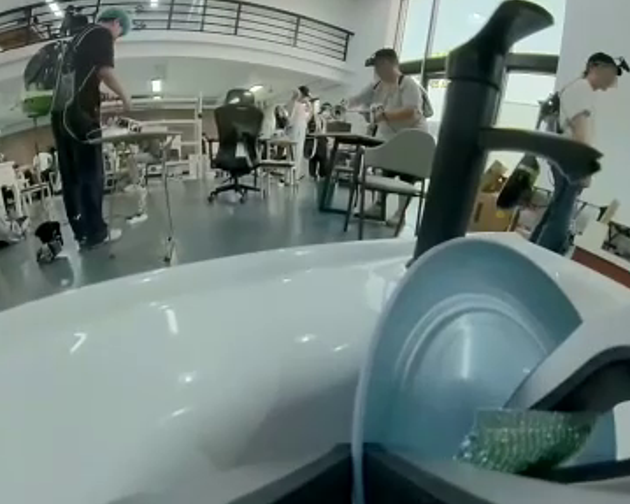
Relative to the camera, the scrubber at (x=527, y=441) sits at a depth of 0.07 m.
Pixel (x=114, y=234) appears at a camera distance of 1.67 m.
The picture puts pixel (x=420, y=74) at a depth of 4.37 m.
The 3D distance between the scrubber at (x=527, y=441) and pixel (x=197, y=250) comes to 1.71 m.
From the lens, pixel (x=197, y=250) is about 1.58 m away.
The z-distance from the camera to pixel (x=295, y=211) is 2.63 m.
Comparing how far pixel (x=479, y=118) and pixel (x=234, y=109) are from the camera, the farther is pixel (x=234, y=109).
